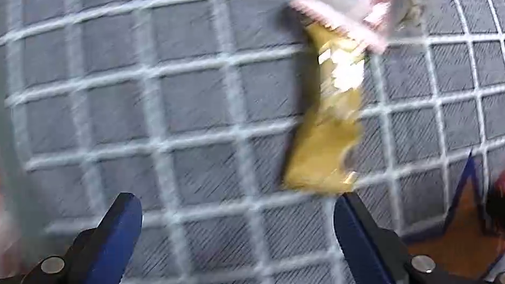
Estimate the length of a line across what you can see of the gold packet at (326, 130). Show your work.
Actual size ≈ 8.5 cm
Edges: (318, 192), (341, 33)
Size in the image = sqrt((341 - 318)^2 + (192 - 33)^2) = 161 px
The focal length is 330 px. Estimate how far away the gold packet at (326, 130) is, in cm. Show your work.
Depth = focal length * actual size / size in the image = 330 * 8.5 / 161 = 17.4 cm
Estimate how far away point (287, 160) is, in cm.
17.2
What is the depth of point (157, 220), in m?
0.163
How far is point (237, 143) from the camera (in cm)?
17.0
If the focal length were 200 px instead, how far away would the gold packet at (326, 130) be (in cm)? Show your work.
Depth = focal length * actual size / size in the image = 200 * 8.5 / 161 = 10.6 cm
